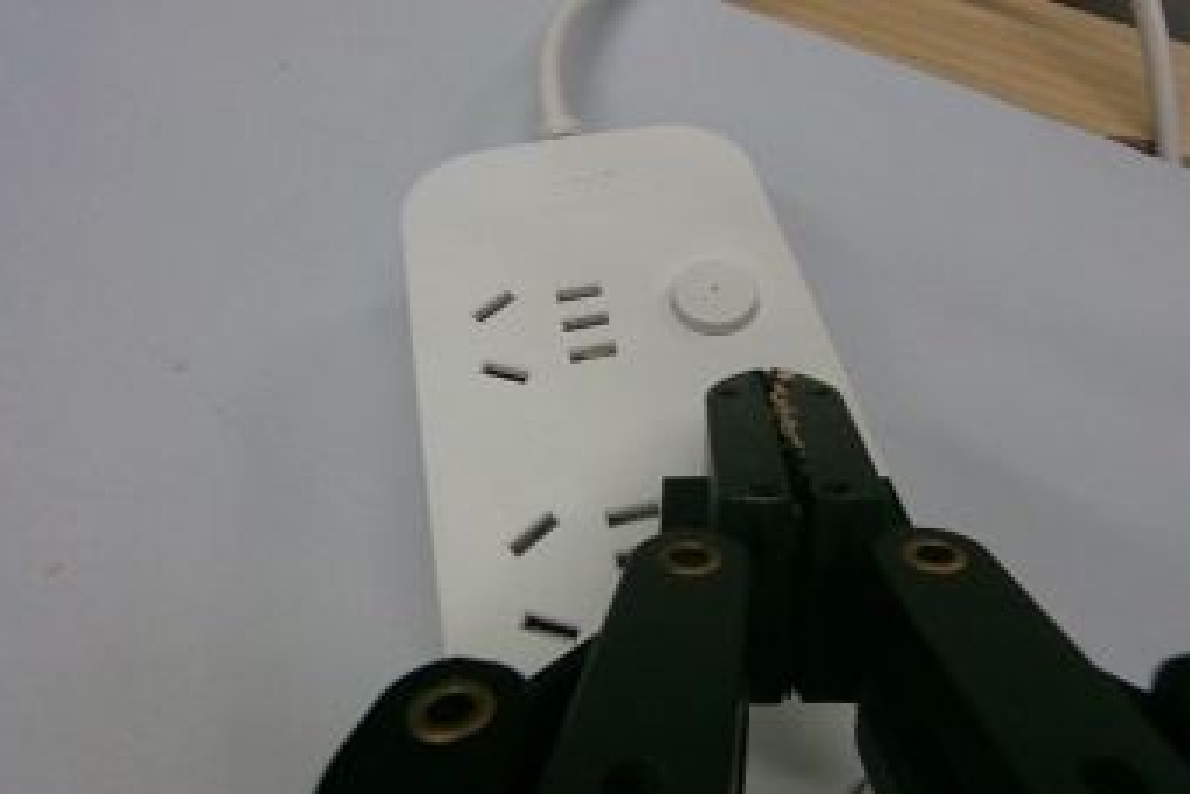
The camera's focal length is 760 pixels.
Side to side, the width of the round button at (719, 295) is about 14 millimetres.
